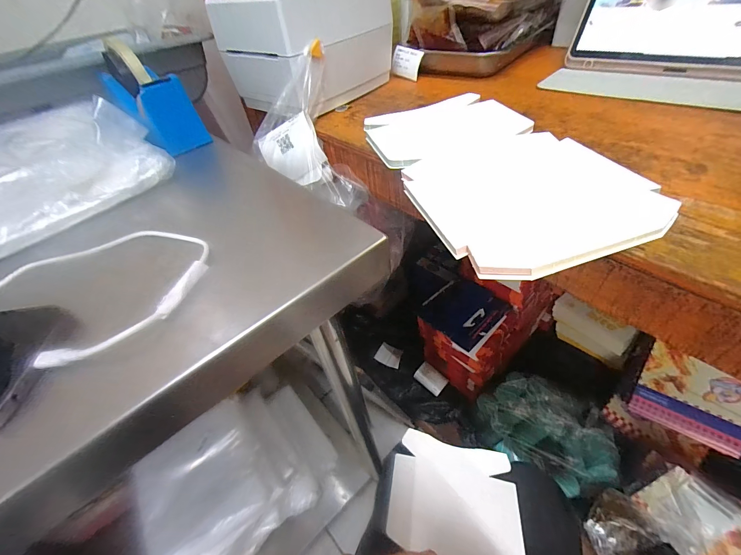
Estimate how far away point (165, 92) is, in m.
0.356
